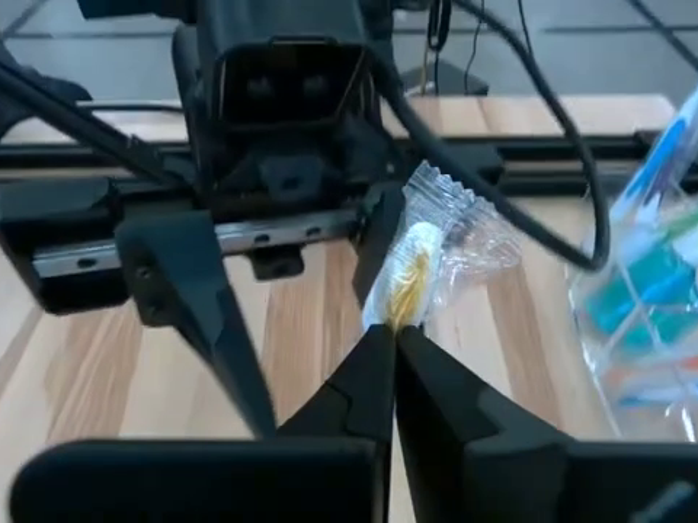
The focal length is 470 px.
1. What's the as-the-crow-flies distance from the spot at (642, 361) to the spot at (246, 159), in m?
About 0.280 m.
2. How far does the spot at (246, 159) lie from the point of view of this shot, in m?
About 0.165 m.
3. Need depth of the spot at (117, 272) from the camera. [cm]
About 17.6 cm.
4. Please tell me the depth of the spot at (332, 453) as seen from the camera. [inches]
About 1.4 in.
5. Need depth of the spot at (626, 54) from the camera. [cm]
About 245.6 cm.
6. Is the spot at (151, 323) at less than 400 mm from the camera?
Yep.
